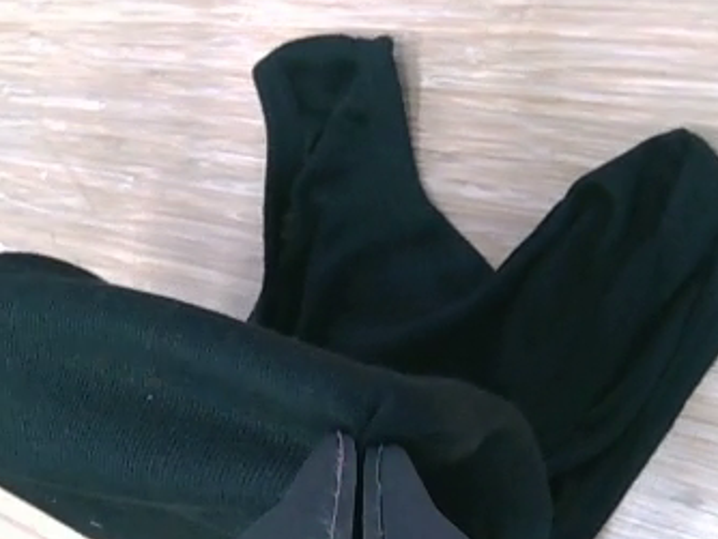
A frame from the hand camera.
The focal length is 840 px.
the point at (196, 510) z distance from camera: 17.5 centimeters
3D distance between the point at (196, 510) and the point at (366, 241): 17.5 centimeters
distance from camera to the point at (697, 106): 28.3 centimeters
the point at (626, 424) depth: 27.1 centimeters
d(the point at (611, 327), the point at (697, 106)): 7.9 centimeters
